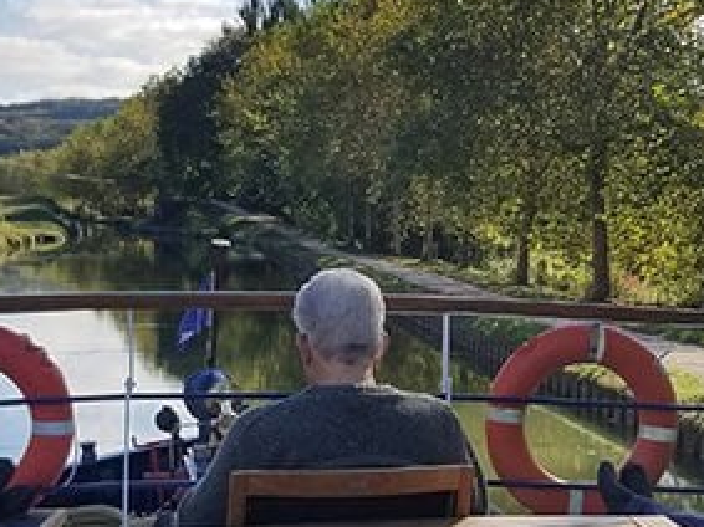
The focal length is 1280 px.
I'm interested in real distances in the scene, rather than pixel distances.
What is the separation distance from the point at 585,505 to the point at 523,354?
571 mm

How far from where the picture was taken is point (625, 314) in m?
3.87

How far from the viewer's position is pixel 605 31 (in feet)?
49.1

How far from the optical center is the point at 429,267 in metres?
23.4

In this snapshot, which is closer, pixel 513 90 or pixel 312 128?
pixel 513 90

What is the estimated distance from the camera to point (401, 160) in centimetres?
1732

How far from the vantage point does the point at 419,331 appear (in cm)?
1815

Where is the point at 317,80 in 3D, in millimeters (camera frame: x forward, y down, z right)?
(26303, -3761, -718)

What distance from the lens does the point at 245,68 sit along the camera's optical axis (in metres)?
39.7

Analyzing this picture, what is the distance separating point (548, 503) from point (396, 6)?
19.5 m

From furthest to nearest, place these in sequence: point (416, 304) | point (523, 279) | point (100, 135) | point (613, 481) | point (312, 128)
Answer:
point (100, 135) > point (312, 128) > point (523, 279) > point (416, 304) > point (613, 481)

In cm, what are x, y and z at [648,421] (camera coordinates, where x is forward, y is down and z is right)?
(404, 50, 93)

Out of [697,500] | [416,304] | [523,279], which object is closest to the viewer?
[416,304]

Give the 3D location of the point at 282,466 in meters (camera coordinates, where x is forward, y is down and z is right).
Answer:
(1.92, 0.30, -0.10)

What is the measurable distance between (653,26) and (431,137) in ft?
10.1

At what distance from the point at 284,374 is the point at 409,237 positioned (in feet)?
48.5

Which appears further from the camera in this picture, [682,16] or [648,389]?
[682,16]

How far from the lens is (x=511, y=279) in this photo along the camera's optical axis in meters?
20.8

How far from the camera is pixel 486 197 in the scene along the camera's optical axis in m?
16.7

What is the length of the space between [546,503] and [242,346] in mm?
13690

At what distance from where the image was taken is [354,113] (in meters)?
24.5

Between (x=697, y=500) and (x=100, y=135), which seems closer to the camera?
(x=697, y=500)

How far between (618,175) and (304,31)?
699 inches
